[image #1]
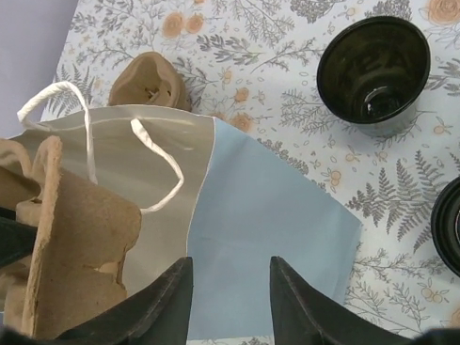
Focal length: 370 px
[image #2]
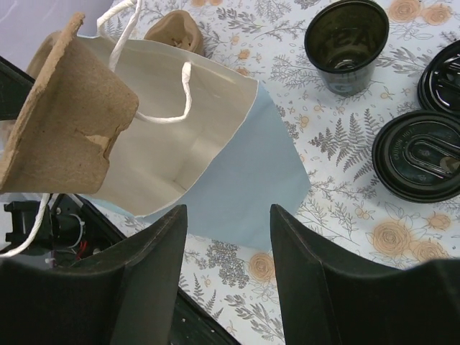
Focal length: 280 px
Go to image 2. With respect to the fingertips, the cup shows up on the right side of the frame.
